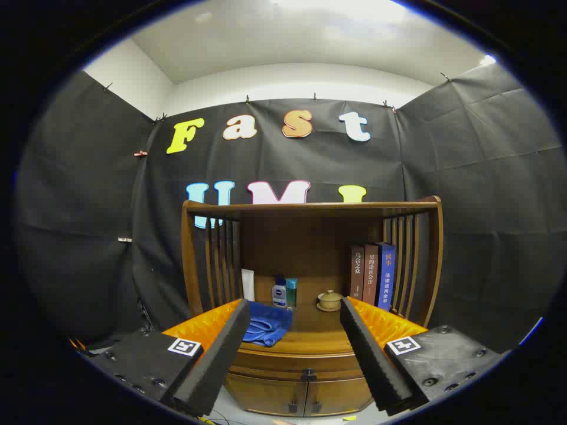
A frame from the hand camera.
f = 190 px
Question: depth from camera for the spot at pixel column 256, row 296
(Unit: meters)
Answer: Around 0.683 meters.

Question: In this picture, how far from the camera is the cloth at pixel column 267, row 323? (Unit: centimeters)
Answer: Around 39.2 centimeters.

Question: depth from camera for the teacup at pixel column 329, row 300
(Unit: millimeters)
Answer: Around 541 millimeters.

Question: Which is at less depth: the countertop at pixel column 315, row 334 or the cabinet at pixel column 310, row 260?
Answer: The countertop.

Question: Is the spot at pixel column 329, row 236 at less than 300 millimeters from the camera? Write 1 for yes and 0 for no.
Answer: 0

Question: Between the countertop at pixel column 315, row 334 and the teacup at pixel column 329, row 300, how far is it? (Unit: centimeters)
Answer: Around 15.7 centimeters.

